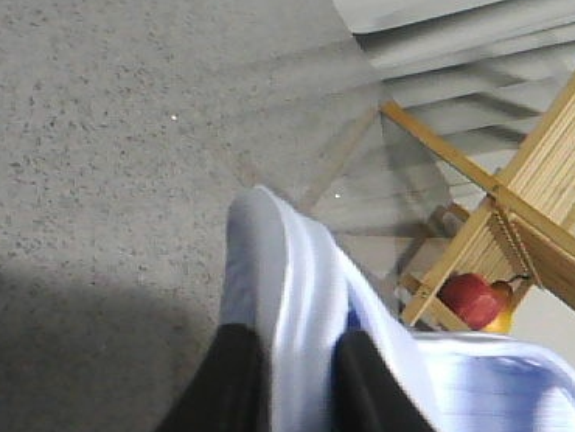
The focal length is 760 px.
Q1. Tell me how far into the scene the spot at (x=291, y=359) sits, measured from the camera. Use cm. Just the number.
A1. 10

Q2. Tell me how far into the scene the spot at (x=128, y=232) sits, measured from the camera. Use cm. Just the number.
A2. 40

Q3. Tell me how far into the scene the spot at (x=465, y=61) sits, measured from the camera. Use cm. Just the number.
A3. 105

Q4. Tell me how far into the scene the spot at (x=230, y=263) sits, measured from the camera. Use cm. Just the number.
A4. 13

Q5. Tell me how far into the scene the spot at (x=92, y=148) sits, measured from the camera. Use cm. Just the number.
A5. 38

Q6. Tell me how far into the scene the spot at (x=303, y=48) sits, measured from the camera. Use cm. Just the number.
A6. 74

